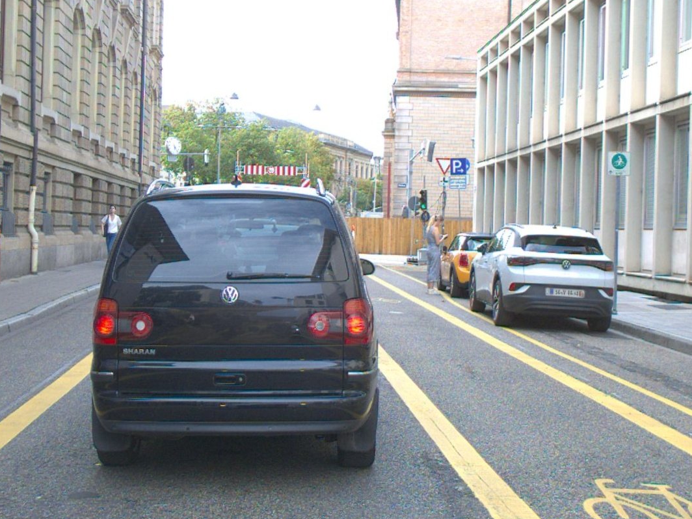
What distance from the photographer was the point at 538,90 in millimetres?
35361

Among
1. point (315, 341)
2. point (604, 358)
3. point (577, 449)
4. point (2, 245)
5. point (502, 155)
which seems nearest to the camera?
point (315, 341)

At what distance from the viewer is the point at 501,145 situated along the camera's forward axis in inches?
1623

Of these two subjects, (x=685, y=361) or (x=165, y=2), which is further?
(x=165, y=2)

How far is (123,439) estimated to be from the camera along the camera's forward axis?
6161 millimetres

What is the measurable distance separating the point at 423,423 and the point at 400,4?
58.5m

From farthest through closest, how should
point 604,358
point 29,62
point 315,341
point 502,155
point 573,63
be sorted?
point 502,155 → point 573,63 → point 29,62 → point 604,358 → point 315,341

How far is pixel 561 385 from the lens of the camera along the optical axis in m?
10.7

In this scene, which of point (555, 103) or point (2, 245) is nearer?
point (2, 245)

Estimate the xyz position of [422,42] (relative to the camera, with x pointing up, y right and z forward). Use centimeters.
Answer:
(1275, 470, 6466)

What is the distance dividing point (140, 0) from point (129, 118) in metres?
5.73

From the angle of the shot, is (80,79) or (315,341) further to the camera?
(80,79)

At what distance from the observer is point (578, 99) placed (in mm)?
31483

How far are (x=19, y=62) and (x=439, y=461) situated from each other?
1996 cm

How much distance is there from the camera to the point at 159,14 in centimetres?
5091

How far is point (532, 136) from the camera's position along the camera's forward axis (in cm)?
3541

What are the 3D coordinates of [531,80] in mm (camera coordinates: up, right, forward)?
(6020, 6516, 37277)

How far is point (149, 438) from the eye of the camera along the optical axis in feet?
19.6

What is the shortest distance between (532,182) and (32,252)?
17445 mm

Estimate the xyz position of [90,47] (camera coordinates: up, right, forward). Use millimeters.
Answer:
(6496, -8211, 33104)

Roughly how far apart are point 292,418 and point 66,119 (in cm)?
2540

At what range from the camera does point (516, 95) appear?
39241mm

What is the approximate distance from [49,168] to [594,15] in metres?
15.6
